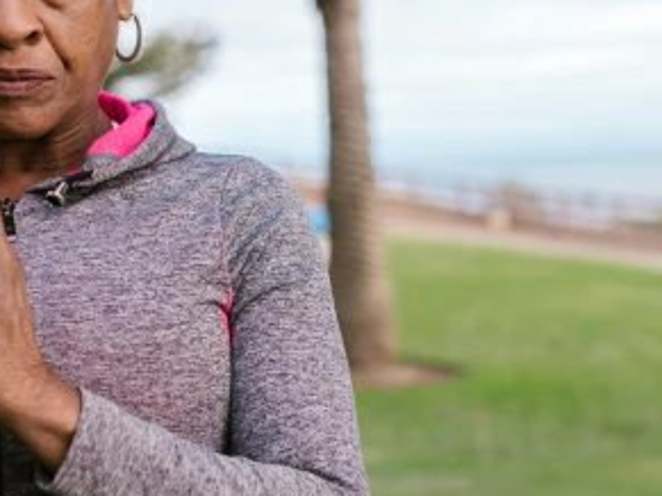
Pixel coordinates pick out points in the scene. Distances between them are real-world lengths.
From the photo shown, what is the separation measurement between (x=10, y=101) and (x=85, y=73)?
3.7 inches

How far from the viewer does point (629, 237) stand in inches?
1458

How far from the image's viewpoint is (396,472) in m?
14.2

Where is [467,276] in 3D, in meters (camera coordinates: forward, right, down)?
(29.45, 2.55, 0.53)

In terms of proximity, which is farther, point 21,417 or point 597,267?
point 597,267

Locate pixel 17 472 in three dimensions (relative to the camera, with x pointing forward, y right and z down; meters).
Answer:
(1.57, -0.32, 0.23)

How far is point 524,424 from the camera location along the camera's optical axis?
1750 centimetres

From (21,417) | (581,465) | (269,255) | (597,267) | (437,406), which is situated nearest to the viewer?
(21,417)

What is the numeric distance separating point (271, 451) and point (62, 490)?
25 centimetres

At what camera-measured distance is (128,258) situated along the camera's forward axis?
164 cm

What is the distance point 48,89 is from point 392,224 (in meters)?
38.1

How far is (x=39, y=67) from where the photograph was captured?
1657 millimetres

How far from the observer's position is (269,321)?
5.39ft

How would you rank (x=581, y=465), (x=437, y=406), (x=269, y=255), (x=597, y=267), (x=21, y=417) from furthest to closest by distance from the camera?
(x=597, y=267)
(x=437, y=406)
(x=581, y=465)
(x=269, y=255)
(x=21, y=417)

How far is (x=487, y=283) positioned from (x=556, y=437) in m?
11.7

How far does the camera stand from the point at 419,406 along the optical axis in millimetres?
17902

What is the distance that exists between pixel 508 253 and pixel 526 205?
679 centimetres

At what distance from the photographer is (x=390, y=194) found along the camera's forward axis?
4436 cm

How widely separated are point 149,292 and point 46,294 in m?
0.11

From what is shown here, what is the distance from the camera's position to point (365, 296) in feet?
62.9

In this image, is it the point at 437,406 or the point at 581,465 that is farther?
the point at 437,406

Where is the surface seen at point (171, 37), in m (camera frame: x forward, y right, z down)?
(38.11, -3.91, -5.16)

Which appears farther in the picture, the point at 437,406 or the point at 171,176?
the point at 437,406
